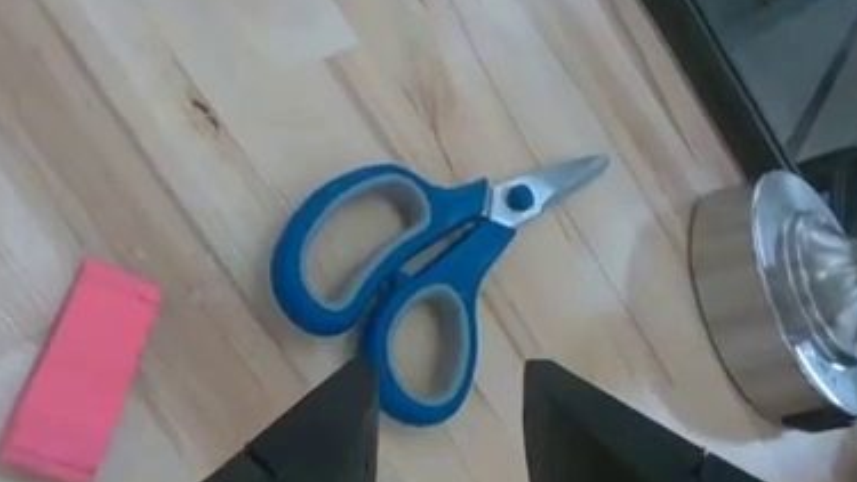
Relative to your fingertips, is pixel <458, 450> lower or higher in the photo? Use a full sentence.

In the photo, pixel <458, 450> appears lower than the fingertips.

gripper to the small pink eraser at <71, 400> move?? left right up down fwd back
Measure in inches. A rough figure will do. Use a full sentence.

The three-part move needed to put the fingertips on the small pink eraser at <71, 400> is 3 inches to the left, 1 inch down and 2 inches forward.

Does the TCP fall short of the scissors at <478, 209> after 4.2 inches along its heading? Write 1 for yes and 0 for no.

1

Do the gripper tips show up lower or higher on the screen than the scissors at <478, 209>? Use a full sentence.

The gripper tips are lower in the picture.

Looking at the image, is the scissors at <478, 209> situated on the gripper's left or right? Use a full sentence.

Horizontally, the scissors at <478, 209> are offset from the gripper to the right.

